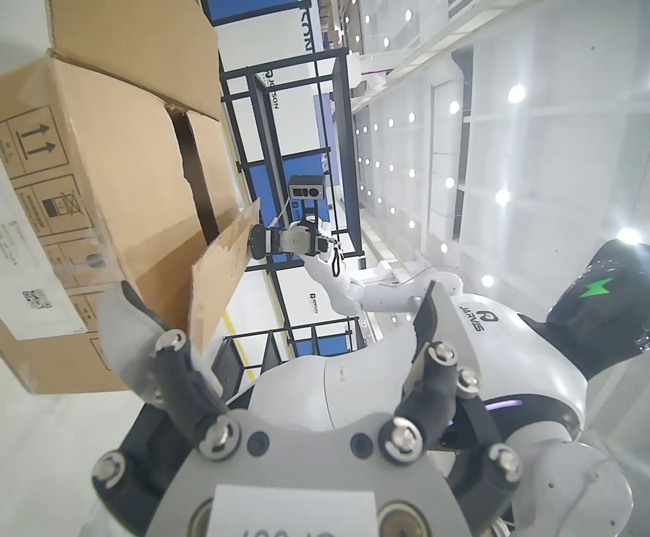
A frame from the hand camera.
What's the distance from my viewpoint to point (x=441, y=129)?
I'd say 480.3 centimetres.
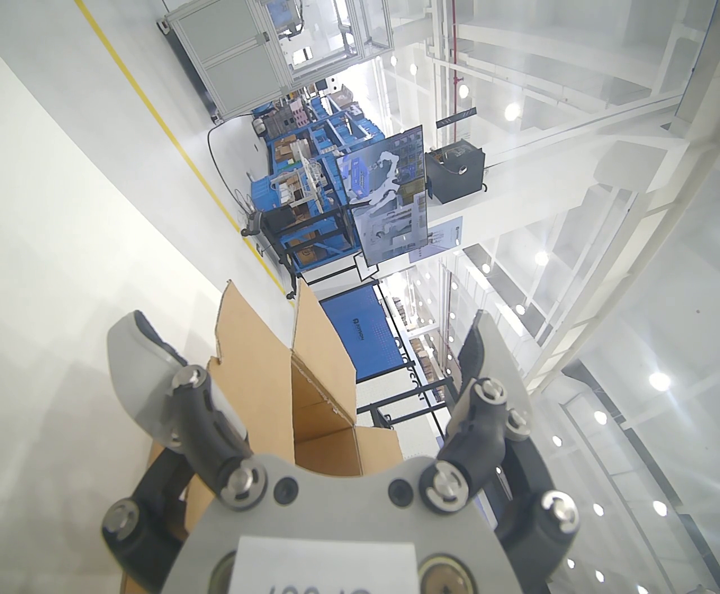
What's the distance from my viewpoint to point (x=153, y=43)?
I'd say 194.4 centimetres.
